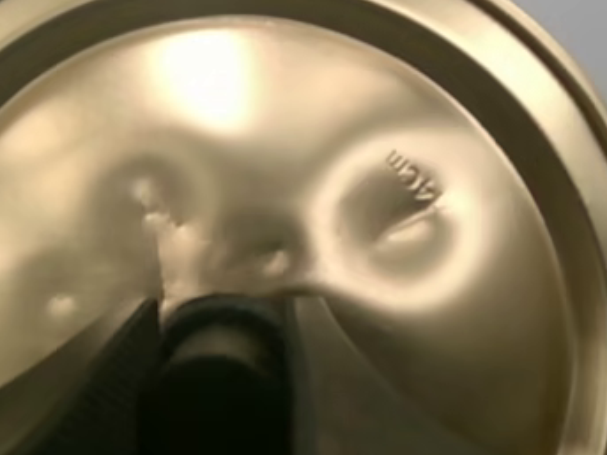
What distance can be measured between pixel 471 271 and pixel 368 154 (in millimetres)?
31

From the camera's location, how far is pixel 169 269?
0.445 feet

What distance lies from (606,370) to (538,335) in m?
0.014

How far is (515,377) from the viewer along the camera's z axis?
140 millimetres

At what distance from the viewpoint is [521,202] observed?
0.138 meters

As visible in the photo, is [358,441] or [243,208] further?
[243,208]

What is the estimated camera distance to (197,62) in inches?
5.26

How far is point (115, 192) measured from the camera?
135 millimetres

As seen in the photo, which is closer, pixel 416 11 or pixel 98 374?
pixel 98 374

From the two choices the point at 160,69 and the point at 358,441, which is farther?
the point at 160,69

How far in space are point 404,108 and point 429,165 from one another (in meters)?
0.012

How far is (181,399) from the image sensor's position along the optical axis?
108 millimetres

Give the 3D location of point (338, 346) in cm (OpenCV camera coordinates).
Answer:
(0.5, 1.7, 10.2)

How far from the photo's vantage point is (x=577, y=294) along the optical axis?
5.48 inches

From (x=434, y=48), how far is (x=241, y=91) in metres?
0.039

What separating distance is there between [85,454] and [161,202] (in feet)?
0.188

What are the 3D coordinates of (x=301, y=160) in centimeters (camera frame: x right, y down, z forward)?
(0.0, -1.3, 13.5)

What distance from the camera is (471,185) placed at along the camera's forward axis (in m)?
0.137

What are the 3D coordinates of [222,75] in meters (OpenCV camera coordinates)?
(-0.016, -0.030, 0.134)

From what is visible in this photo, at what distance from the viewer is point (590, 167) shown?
5.29 inches

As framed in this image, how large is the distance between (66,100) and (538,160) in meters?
0.095
